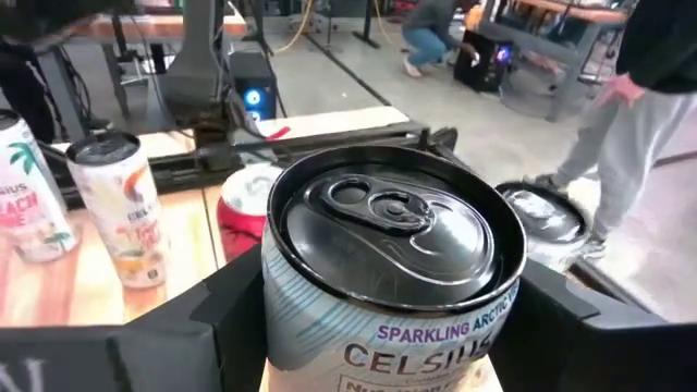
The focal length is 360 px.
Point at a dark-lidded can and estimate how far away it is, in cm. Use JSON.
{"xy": [107, 158], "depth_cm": 28.7}
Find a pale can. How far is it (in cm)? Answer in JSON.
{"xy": [37, 229], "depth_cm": 36.0}
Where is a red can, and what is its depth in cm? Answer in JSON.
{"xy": [247, 184], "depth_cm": 24.7}
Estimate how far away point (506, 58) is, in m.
3.191
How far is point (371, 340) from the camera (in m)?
0.065
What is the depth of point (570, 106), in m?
3.038
